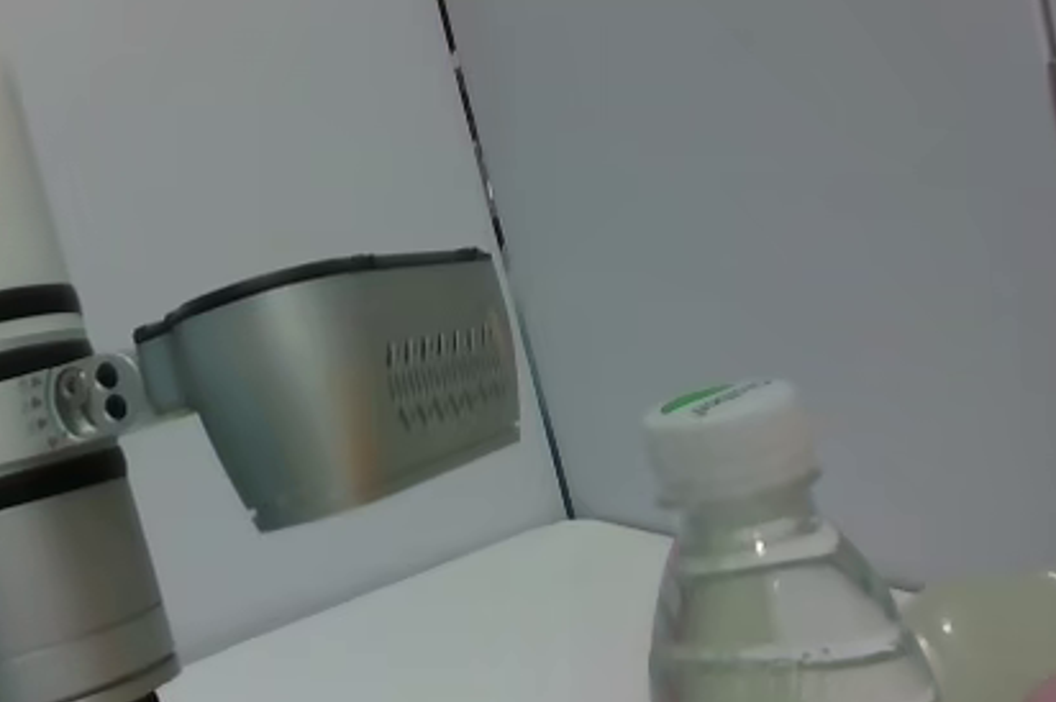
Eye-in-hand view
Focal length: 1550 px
Query: is the bottle cap over 6.8 centimetres wide
Answer yes or no.
Result: No
